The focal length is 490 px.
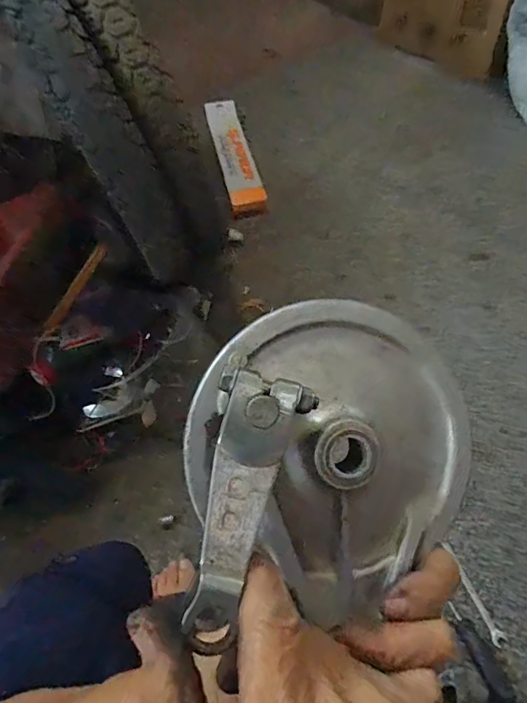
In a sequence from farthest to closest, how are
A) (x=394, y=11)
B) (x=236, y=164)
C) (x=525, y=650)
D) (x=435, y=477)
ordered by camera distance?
(x=394, y=11) → (x=236, y=164) → (x=525, y=650) → (x=435, y=477)

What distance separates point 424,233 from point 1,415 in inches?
35.67

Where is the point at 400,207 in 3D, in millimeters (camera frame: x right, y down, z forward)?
(317, -334, 1135)

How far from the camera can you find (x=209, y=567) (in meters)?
0.175

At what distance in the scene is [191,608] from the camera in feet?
0.553

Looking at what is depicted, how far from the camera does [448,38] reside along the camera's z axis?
138.9cm

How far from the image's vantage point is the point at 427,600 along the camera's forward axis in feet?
0.671

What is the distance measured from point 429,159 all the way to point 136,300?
0.881 m

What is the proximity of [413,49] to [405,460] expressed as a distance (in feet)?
5.218

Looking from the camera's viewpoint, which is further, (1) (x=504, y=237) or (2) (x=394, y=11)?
(2) (x=394, y=11)

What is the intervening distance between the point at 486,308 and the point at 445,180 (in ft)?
1.425

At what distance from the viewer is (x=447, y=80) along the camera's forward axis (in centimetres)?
142.9

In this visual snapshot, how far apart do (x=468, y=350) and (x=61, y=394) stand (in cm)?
72.0

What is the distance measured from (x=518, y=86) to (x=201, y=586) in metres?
1.549

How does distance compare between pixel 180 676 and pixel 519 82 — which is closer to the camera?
pixel 180 676

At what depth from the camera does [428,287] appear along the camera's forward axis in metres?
0.984

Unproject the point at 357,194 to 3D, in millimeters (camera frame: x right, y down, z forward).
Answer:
(222, -372, 1165)

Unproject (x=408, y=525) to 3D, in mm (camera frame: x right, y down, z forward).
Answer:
(67, 80, 225)

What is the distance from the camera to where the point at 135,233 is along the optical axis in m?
0.738

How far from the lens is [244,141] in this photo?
131.1cm

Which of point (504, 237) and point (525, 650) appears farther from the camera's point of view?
point (504, 237)

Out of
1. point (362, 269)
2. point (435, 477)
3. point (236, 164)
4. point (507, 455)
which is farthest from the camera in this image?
point (236, 164)

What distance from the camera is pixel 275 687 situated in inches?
5.80
